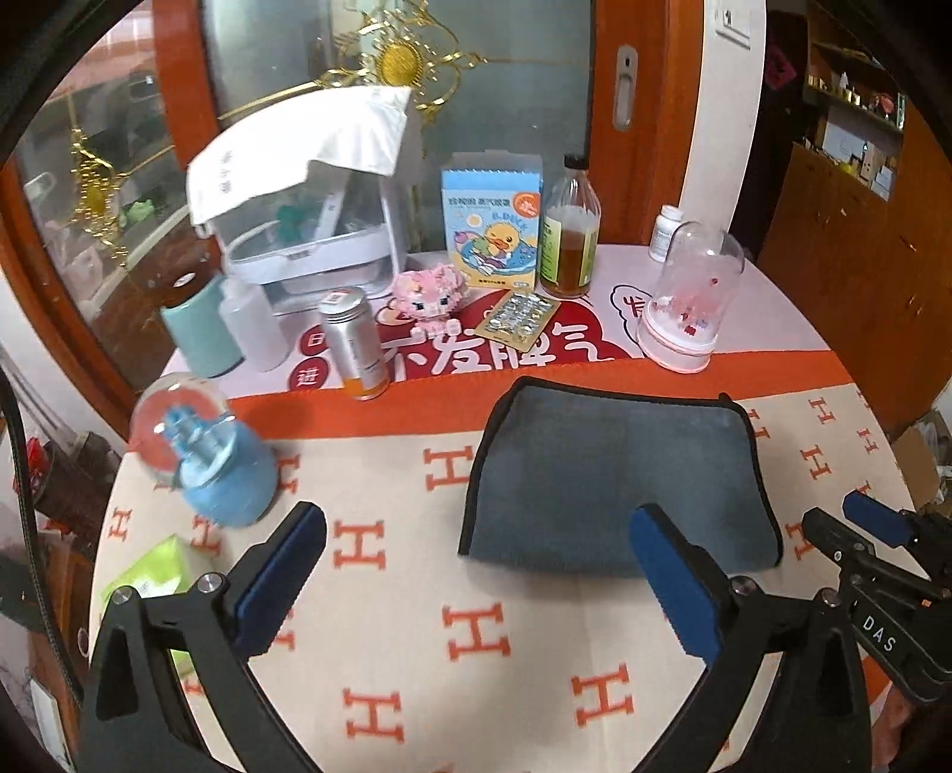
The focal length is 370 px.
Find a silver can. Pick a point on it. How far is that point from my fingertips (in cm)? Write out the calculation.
Where the fingertips would meet: at (472, 498), depth ≈ 13.1 cm
Silver can: at (354, 345), depth ≈ 32.8 cm
Ahead = object depth - fingertip depth = 32.8 - 13.1 = 19.7 cm
Right of the fingertips ≈ -11.0 cm
Down from the fingertips ≈ -8.8 cm
Straight-line distance = sqrt(ahead^2 + right^2 + down^2) = sqrt(19.7^2 + (-11.0)^2 + (-8.8)^2) = 24.2 cm
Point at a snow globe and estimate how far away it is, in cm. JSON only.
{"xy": [197, 452], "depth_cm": 23.7}
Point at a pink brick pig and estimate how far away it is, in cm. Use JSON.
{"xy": [429, 292], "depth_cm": 39.5}
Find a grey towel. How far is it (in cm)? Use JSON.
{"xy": [619, 476], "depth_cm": 30.1}
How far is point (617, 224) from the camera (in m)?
0.594
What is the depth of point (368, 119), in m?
0.298
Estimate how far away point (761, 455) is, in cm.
31.2
